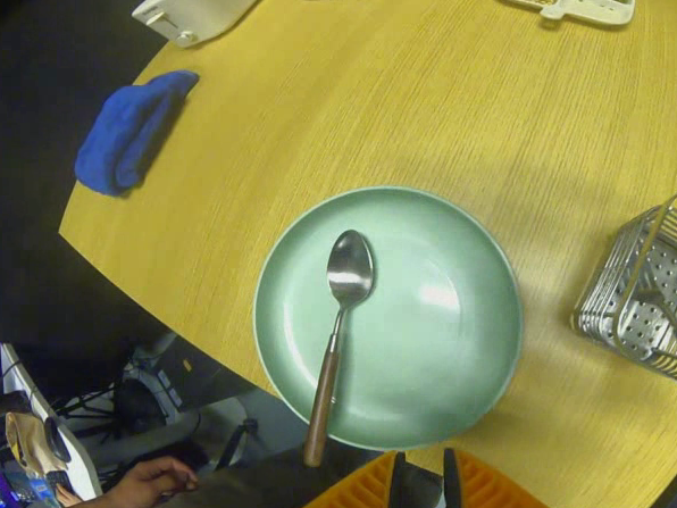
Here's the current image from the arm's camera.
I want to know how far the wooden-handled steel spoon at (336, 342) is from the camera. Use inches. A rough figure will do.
The depth is 11 in.
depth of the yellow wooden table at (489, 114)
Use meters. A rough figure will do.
I'd estimate 0.27 m.
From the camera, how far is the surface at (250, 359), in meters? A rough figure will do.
Maybe 0.32 m.
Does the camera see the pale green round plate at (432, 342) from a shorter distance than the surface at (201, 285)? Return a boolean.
True
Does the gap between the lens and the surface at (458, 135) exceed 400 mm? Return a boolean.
False
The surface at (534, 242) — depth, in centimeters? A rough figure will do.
24 cm from the camera.
